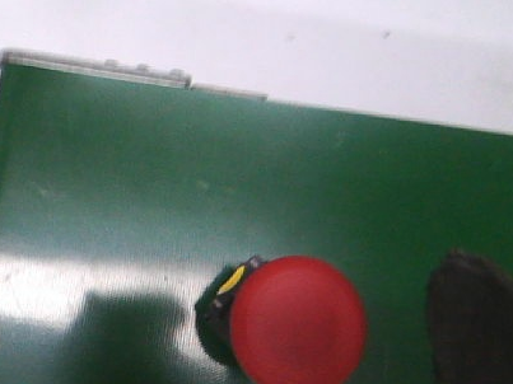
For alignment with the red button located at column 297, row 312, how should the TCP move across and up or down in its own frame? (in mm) 24 mm right / 34 mm down
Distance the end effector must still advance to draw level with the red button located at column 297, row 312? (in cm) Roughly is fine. about 6 cm
